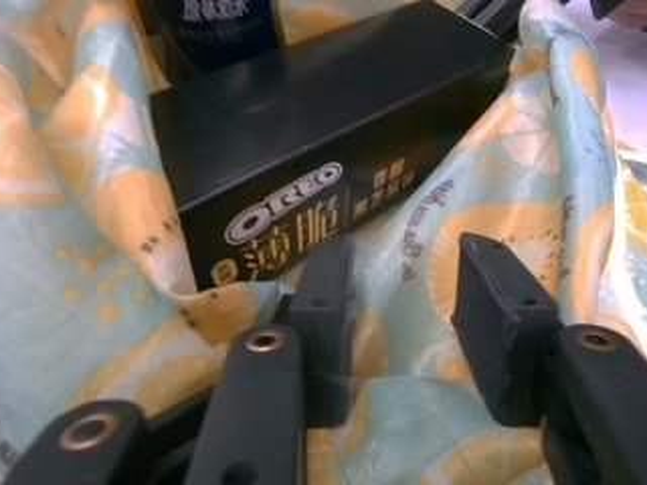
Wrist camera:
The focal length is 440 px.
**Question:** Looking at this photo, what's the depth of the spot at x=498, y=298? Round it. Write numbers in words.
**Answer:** three inches

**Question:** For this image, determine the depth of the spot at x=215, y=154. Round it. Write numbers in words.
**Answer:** five inches

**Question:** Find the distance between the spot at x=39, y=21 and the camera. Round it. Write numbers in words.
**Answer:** five inches

